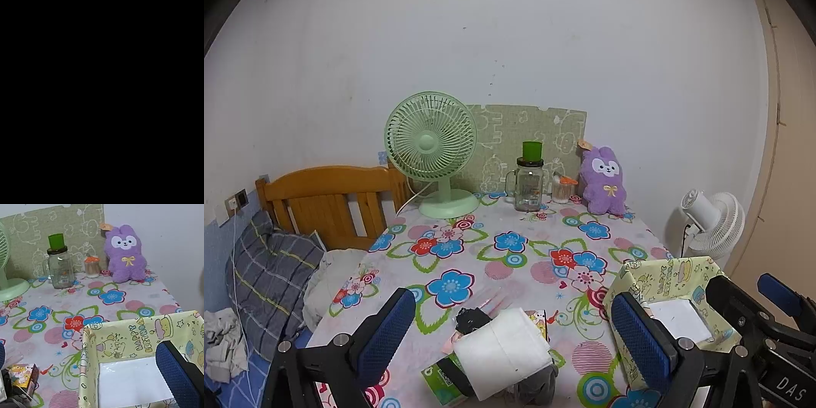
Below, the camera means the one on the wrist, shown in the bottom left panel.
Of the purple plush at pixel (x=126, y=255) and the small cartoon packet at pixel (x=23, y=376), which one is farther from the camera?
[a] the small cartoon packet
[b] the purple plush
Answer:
b
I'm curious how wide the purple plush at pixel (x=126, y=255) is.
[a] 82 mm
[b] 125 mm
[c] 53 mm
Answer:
b
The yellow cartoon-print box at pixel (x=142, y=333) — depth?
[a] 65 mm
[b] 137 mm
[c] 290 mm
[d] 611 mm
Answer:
c
